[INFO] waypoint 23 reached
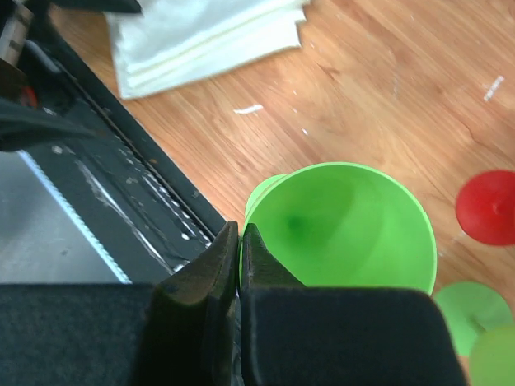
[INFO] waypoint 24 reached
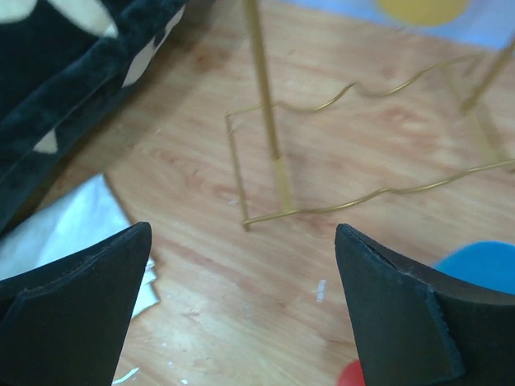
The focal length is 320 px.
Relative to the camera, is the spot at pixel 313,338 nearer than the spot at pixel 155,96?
yes
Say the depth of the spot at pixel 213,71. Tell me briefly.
50.2 cm, roughly.
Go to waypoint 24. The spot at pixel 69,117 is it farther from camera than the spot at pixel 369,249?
yes
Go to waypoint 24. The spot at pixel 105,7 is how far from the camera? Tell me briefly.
36.0 cm.
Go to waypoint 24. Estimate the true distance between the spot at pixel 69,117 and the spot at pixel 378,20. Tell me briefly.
About 47.1 cm apart.
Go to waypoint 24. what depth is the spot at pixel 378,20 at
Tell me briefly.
49.4 cm.
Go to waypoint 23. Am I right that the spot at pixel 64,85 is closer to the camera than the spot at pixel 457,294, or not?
no
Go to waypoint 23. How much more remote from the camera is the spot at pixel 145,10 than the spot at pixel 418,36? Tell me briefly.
Roughly 5.6 cm farther from the camera.
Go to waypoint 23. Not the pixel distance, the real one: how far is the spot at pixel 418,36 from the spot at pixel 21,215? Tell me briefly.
Best guess: 55.5 cm.
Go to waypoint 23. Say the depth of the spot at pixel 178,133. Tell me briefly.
39.4 cm.
